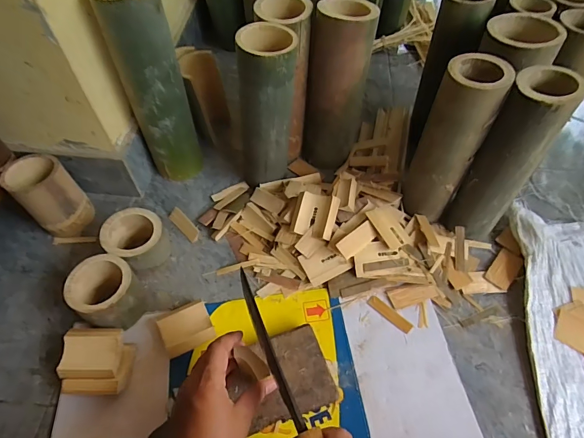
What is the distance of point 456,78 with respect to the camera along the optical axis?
0.483 metres

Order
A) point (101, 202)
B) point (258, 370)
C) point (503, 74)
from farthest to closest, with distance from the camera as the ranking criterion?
1. point (101, 202)
2. point (503, 74)
3. point (258, 370)

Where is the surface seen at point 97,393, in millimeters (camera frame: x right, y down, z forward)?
(-248, 223, 485)

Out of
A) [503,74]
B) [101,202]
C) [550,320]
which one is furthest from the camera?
[101,202]

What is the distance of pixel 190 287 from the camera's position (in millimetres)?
617

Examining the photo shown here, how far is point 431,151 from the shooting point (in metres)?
0.555

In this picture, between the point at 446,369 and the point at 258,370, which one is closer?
the point at 258,370

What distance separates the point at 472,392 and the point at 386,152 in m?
0.453

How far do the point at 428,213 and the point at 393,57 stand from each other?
0.551 meters

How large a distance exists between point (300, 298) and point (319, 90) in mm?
349

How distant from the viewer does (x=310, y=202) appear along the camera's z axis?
0.635m

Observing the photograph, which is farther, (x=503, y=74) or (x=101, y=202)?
(x=101, y=202)

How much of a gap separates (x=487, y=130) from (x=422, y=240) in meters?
0.192

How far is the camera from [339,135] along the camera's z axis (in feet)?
2.265

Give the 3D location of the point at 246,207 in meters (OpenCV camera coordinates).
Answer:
(-0.081, -0.020, 0.686)

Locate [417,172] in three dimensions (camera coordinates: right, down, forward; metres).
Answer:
(0.197, -0.072, 0.601)

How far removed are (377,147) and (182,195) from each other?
1.288 feet

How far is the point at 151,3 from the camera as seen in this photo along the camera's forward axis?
524 millimetres

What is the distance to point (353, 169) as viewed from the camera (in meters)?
0.737

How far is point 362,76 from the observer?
2.012 feet

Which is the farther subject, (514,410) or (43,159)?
(43,159)

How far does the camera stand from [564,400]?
1.650 feet

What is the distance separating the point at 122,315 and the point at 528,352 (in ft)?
1.904
